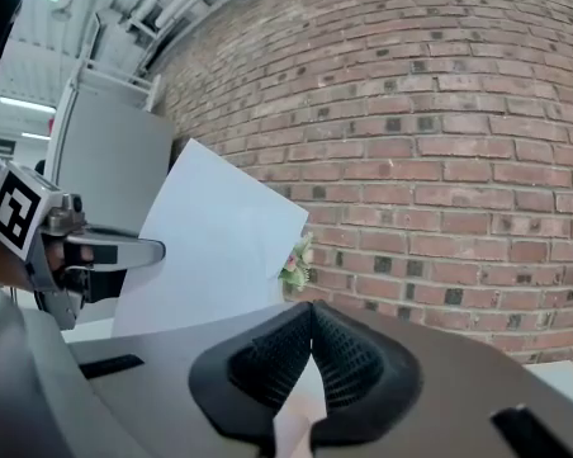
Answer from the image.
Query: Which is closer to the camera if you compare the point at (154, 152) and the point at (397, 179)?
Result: The point at (397, 179)
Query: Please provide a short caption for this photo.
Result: Grippers and a sheet beside a brick wall
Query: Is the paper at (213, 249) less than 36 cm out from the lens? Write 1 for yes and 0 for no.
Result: 1
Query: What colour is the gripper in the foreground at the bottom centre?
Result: The gripper in the foreground is black.
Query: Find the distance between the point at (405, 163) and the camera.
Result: 39.9 cm
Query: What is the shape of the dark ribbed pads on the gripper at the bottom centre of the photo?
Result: The pads are rounded at their outer edges and taper to a point where they meet.
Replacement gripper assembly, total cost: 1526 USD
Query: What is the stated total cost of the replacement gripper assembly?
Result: 1526 USD
